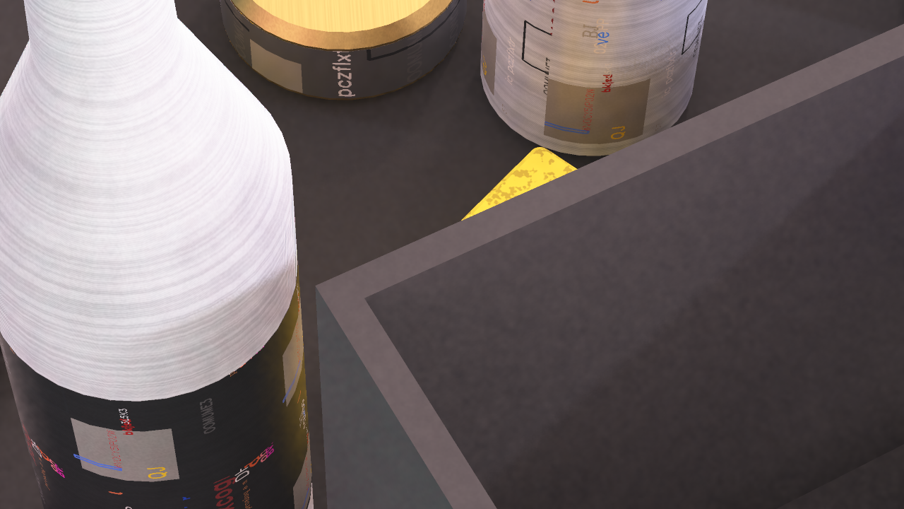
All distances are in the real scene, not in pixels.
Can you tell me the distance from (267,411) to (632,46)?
0.671 ft

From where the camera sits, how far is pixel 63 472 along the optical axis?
1.969ft

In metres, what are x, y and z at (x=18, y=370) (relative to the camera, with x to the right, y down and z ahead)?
(-0.105, 0.028, 0.570)

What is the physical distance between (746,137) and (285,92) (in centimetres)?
30.4

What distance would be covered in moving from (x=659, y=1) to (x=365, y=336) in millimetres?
265

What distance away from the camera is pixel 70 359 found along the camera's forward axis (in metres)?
0.55

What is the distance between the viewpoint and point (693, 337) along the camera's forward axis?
1.925ft

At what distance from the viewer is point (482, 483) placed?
1.933ft

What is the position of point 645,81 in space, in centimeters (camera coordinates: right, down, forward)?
(6.2, -5.5, 75.1)

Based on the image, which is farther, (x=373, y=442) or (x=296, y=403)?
(x=296, y=403)

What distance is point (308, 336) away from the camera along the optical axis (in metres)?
0.74

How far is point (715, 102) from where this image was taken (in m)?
0.80

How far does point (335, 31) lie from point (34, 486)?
0.581 feet

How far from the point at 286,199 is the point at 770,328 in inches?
5.47

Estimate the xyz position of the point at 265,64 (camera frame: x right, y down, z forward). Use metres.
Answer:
(-0.062, -0.064, 0.789)

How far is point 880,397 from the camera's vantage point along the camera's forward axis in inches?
26.87

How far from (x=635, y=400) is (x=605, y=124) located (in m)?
0.18

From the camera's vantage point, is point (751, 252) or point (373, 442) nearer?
point (373, 442)

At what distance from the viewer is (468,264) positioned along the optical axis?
50.2 cm

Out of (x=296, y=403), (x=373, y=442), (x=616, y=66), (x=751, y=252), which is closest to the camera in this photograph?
(x=373, y=442)

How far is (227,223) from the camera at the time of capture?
20.69 inches

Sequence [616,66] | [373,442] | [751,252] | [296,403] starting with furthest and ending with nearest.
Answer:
1. [616,66]
2. [296,403]
3. [751,252]
4. [373,442]
